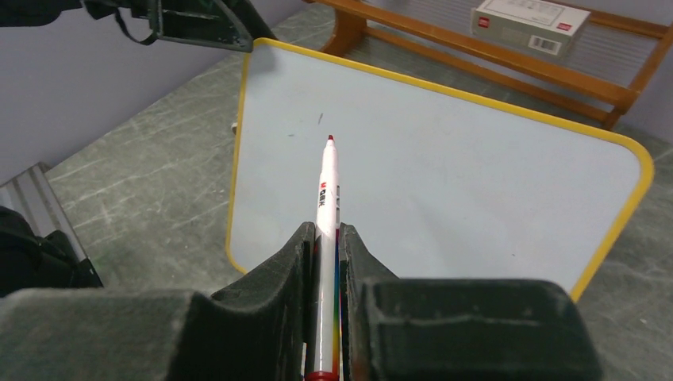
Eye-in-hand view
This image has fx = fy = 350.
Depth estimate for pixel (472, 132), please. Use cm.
25.4cm
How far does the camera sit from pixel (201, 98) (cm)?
69.9cm
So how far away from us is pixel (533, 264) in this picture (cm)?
26.2cm
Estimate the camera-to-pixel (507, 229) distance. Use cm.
26.3cm
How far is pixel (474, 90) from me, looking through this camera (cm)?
59.9cm
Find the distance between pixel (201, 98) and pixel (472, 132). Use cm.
60.6cm
